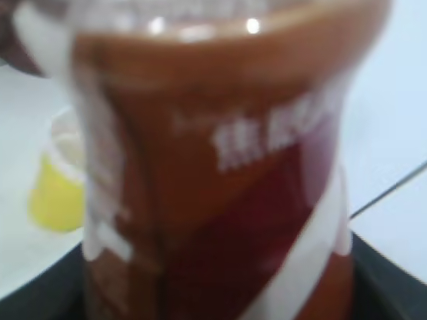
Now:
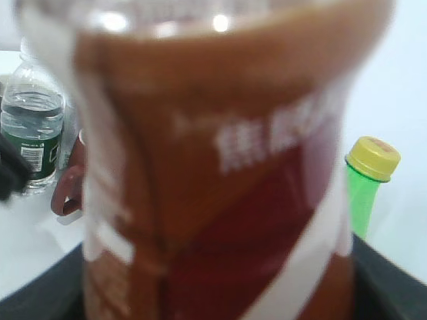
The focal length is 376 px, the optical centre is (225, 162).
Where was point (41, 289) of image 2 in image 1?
on the gripper
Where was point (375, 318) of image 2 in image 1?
on the gripper
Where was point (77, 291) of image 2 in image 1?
on the gripper
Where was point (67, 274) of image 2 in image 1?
on the gripper
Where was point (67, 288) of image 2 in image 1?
on the gripper
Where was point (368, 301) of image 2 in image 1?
on the gripper
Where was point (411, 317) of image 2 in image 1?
on the gripper
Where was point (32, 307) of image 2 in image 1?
on the gripper
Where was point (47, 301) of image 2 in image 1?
on the gripper
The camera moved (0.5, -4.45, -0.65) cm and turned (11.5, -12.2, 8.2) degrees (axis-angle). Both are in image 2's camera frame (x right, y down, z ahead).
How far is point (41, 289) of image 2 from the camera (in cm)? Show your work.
Match in image 1: it moves with the camera, so can't triangulate
Depth ≈ 7.8 cm
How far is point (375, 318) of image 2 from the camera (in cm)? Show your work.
Match in image 1: it moves with the camera, so can't triangulate
Depth ≈ 7.4 cm
